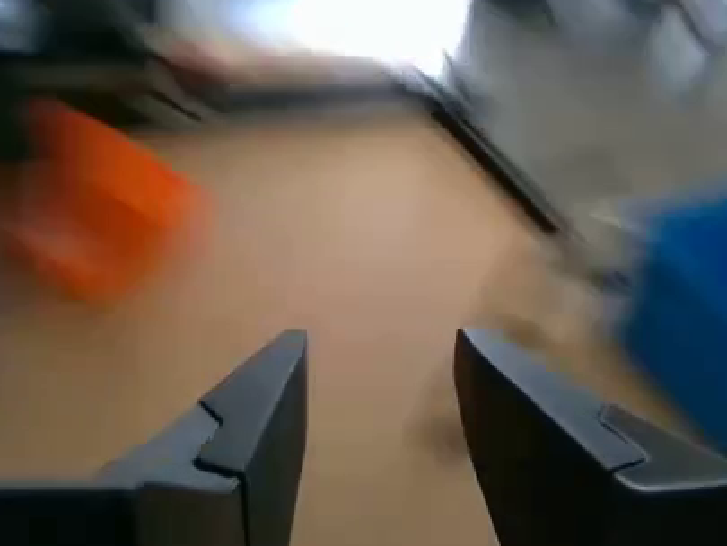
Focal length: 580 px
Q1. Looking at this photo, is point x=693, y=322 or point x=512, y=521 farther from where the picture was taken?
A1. point x=693, y=322

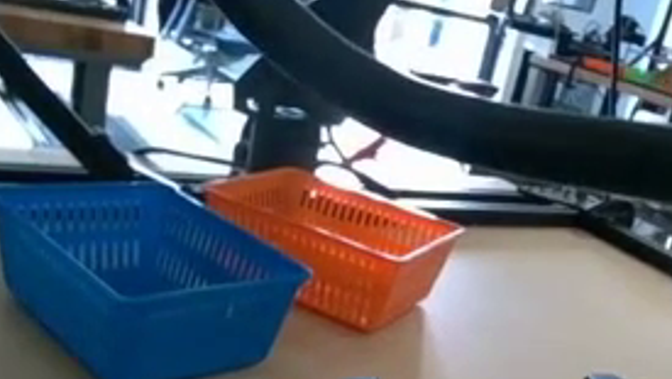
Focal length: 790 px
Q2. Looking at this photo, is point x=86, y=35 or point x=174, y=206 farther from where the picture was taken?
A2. point x=86, y=35

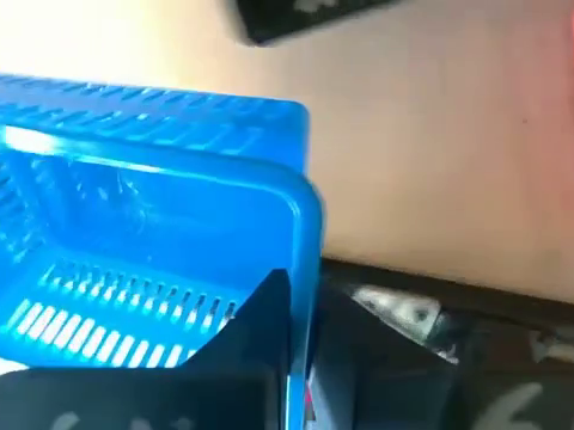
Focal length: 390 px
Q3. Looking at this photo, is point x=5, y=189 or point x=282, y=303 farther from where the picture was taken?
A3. point x=5, y=189

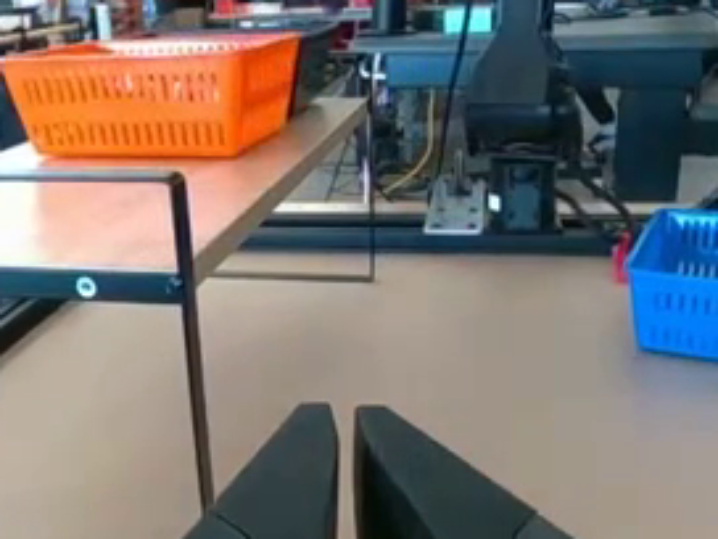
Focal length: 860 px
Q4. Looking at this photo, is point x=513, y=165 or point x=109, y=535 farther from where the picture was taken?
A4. point x=513, y=165

